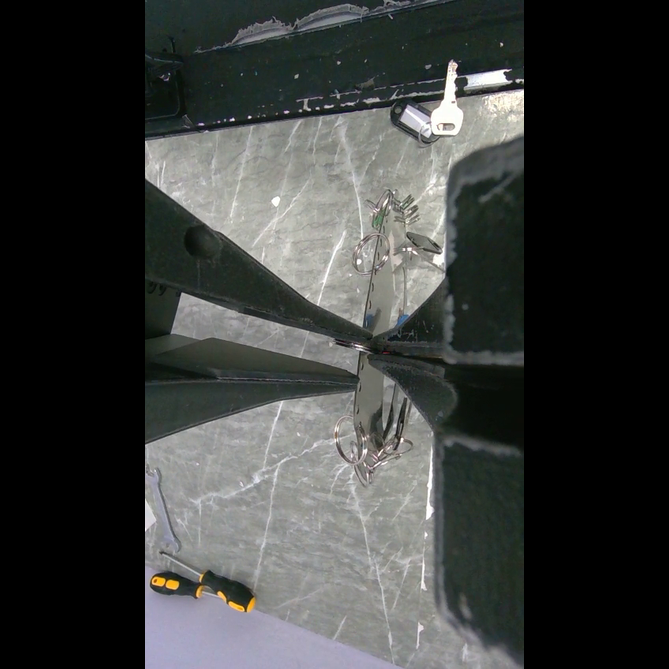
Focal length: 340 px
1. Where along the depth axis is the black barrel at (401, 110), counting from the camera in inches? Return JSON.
{"result_in": 11.4}
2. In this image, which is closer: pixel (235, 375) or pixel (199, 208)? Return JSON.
{"result": "pixel (235, 375)"}
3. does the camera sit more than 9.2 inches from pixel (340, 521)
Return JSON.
{"result": true}
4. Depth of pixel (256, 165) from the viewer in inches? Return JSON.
{"result_in": 13.7}
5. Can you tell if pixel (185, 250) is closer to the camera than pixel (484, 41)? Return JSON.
{"result": true}
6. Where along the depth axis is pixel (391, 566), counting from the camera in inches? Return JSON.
{"result_in": 17.3}
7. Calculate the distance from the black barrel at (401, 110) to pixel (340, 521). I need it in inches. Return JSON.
{"result_in": 18.4}
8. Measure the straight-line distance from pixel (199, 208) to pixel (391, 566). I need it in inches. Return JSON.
{"result_in": 19.7}
